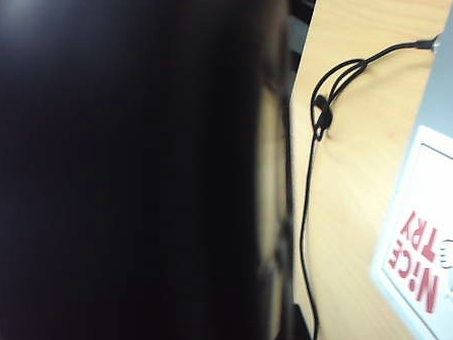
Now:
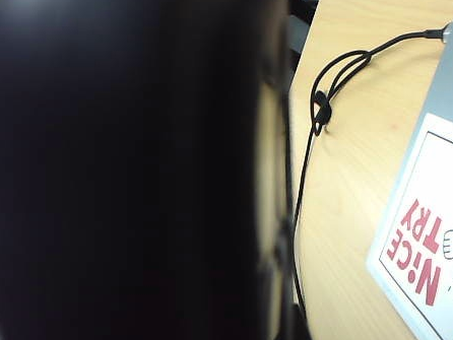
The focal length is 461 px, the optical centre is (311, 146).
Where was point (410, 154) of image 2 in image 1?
[406, 165]
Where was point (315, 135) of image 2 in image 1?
[317, 141]
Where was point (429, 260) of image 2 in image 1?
[427, 269]
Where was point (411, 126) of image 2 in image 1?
[407, 134]
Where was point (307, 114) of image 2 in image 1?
[308, 120]
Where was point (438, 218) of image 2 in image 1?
[434, 228]
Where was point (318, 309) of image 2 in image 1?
[328, 314]
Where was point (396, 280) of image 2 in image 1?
[398, 288]
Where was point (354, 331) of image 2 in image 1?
[363, 336]
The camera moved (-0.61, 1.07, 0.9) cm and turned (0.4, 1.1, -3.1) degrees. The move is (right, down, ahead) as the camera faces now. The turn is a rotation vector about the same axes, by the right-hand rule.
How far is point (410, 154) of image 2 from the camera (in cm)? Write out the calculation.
Match in image 1: (406, 165)
Lens distortion: small
Without the rotation = (406, 165) rotated by (-0.4, -1.1, 3.1) degrees = (396, 173)
Shift in y = 173 − 154 = 19 px
Pixels from centre = 173 − 146 = 27 px
Depth = (focal length × move down − pixels from centre × move ahead) / shift = (461 × 1.07 − 27 × 0.9) / 19 = (493.27 − 24.3) / 19 = 468.97 / 19 = 24.7 cm
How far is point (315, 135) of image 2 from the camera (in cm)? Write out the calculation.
Match in image 1: (317, 141)
Lens distortion: small
Without the rotation = (317, 141) rotated by (-0.4, -1.1, 3.1) degrees = (308, 144)
Shift in y = 144 − 135 = 9 px, too small to triangulate
Depth by eye ≈ 47.3 cm
